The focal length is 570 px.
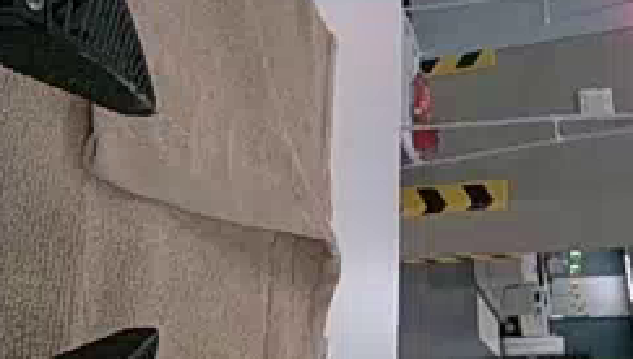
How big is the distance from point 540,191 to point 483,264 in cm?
483.0

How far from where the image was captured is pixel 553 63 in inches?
90.48

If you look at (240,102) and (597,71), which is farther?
(597,71)

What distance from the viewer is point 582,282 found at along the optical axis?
45.284 feet

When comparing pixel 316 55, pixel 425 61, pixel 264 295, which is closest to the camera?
pixel 264 295

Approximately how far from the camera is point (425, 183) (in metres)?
2.290

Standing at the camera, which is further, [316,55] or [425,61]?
[425,61]

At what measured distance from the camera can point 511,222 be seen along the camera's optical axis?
93.01 inches

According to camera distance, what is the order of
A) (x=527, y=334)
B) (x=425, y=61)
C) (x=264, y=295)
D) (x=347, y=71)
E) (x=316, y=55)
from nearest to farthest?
(x=264, y=295), (x=316, y=55), (x=347, y=71), (x=425, y=61), (x=527, y=334)

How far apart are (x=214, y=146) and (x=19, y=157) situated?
11.1 cm

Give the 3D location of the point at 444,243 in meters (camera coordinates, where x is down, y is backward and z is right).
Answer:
(0.310, -2.686, 0.620)

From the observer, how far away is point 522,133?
2.224 metres

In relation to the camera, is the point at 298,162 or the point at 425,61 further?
the point at 425,61

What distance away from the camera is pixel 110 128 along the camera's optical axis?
25.1 cm

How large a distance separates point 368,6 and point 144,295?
478mm

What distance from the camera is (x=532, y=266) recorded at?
8362 mm

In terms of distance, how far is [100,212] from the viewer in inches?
9.64

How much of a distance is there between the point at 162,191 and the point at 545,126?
2170 mm

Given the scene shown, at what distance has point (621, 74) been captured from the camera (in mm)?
2154

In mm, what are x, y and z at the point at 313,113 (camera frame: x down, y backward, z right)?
(-52, -452, -1)

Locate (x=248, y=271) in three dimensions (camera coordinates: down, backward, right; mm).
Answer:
(54, -330, -39)

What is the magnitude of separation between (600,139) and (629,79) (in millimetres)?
290

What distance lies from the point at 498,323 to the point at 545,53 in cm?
666.9
